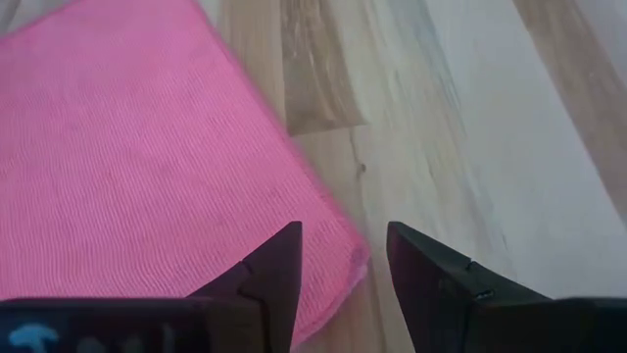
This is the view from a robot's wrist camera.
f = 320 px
Q: does the pink cloth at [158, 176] fall within 20 cm of gripper tips
Format: JSON
A: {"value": true}
